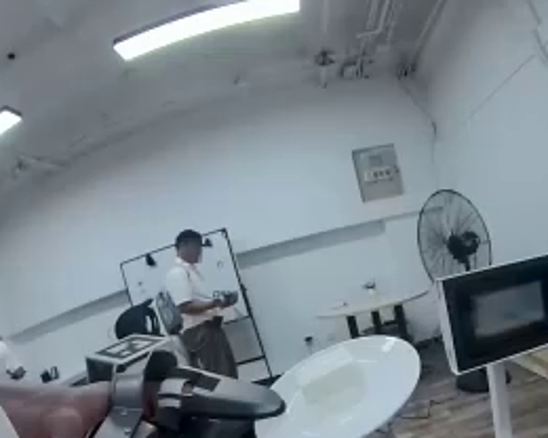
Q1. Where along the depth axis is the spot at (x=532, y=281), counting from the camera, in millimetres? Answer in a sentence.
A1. In camera coordinates, the spot at (x=532, y=281) has a depth of 598 millimetres.

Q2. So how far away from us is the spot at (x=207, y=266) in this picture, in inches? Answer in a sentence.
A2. The spot at (x=207, y=266) sits 121.8 inches from the camera.

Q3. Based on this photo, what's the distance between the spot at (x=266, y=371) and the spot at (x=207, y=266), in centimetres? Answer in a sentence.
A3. The segment joining the spot at (x=266, y=371) and the spot at (x=207, y=266) has a length of 116.1 centimetres.

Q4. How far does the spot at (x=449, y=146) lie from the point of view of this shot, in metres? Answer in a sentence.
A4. From the lens, the spot at (x=449, y=146) is about 2.873 metres away.

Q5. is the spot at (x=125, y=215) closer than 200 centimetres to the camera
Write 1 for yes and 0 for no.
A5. 0

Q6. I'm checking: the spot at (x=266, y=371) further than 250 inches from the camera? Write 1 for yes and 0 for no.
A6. 0

